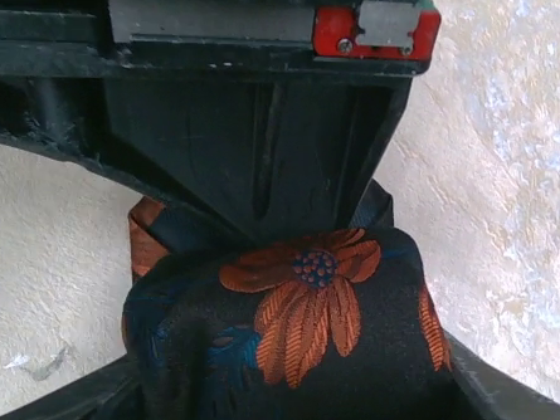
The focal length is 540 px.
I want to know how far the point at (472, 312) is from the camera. 17.2 cm from the camera.
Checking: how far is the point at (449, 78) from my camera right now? About 19.0 cm.
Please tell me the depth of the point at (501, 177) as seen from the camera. About 18.4 cm from the camera.
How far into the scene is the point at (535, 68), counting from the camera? 19.6 cm.
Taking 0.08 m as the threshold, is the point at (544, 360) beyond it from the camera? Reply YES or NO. YES
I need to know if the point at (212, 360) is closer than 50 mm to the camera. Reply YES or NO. NO
